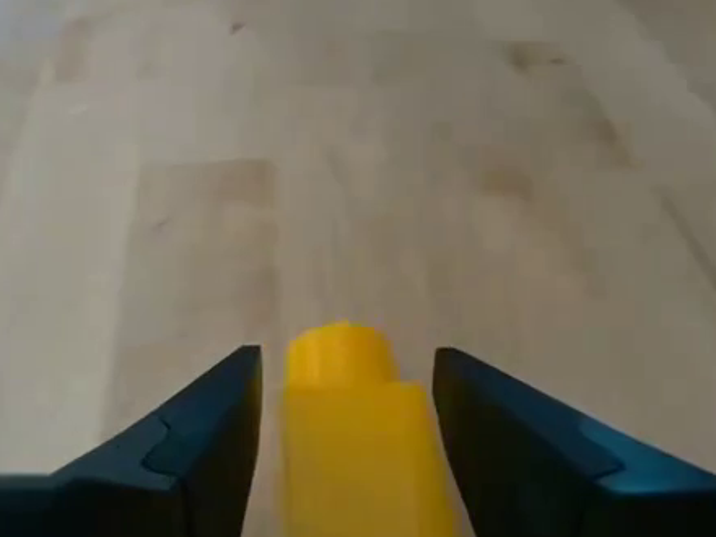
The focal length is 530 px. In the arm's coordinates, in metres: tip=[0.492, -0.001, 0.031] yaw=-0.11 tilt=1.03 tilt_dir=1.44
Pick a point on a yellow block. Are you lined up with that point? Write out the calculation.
Yellow block: at (355, 461)
Spot straight below the gripper: (347, 388)
Gap right in the picture ≈ 0.002 m
Gap up in the picture ≈ -0.016 m
Picture right, in the arm's axes = (cos(yaw), sin(yaw)) = (cos(-0.11), sin(-0.11)) = (0.994, -0.110)
Picture up, in the arm's axes = (-sin(yaw), cos(yaw)) = (0.110, 0.994)
Move = gap right × picture right + gap up × picture up = 0.002 × (0.994, -0.110) + (-0.016) × (0.110, 0.994) = (0.000, -0.016) m
Goal = tip + move = (0.492, -0.001) + (0.000, -0.016) = (0.492, -0.017) m
Distance to move = √(0.000² + (-0.016)²) = 0.016 m
Lined up (within 0.02 m)? 0.016 < 0.02, so yes
